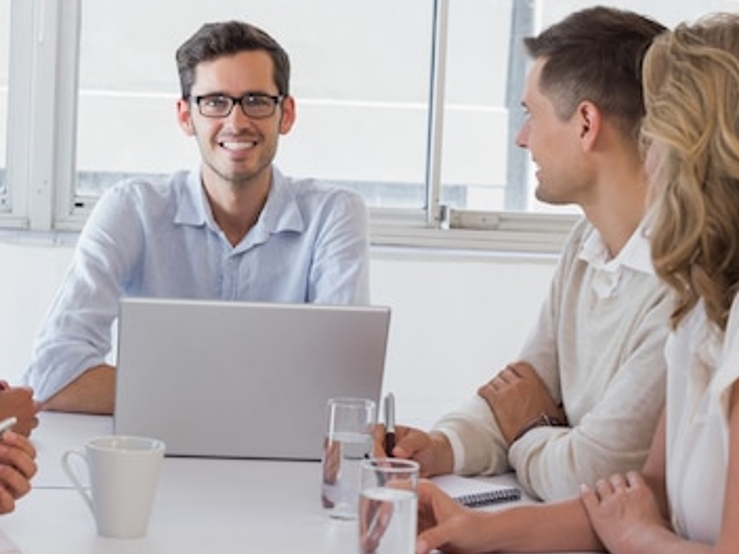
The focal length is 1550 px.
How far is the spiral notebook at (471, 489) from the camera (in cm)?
202.1
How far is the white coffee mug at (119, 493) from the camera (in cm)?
168.1
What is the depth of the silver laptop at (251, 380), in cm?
210.2
